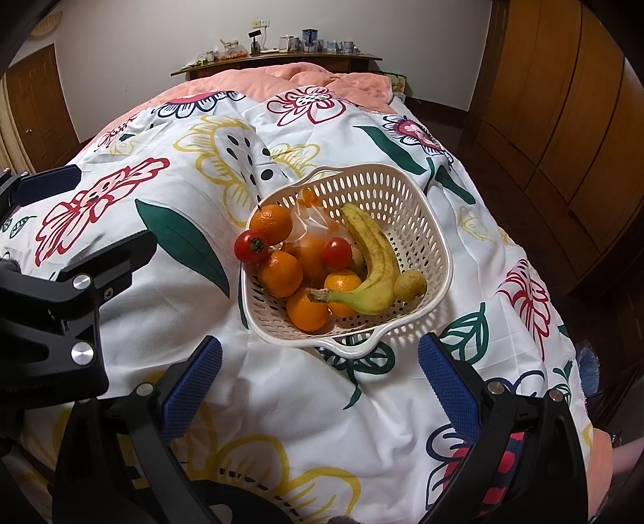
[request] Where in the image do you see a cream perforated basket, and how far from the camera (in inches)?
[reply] (436, 258), 7 in
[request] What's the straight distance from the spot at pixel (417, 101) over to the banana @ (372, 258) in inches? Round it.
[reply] The distance from the spot at pixel (417, 101) to the banana @ (372, 258) is 125 in.
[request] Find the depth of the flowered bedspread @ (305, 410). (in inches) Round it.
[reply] In camera coordinates, the flowered bedspread @ (305, 410) has a depth of 5 in.
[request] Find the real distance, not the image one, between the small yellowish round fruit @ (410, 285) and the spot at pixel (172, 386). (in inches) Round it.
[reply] distance from the small yellowish round fruit @ (410, 285) to the spot at pixel (172, 386) is roughly 7 in
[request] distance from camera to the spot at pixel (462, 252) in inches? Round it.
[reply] The estimated depth of the spot at pixel (462, 252) from the camera is 10 in.
